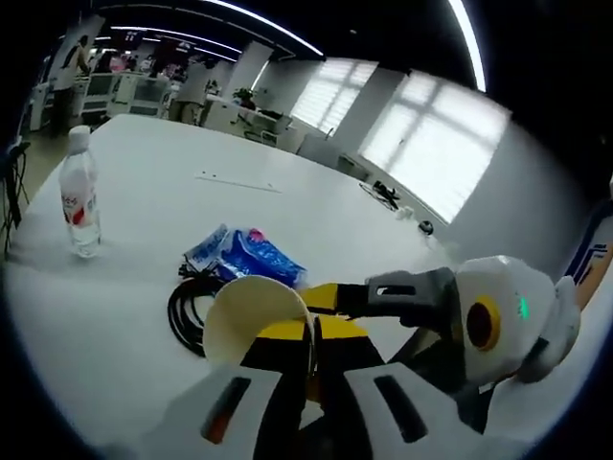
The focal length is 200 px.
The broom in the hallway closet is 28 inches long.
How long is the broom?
The broom is 28 inches long.
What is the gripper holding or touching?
The gripper is at the rim of a pale cup.
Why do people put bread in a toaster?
They do it to make the bread warm, brown and crisp.
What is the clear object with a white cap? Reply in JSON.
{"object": "plastic bottle"}
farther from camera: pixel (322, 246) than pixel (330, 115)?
no
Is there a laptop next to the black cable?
No, there isn't.
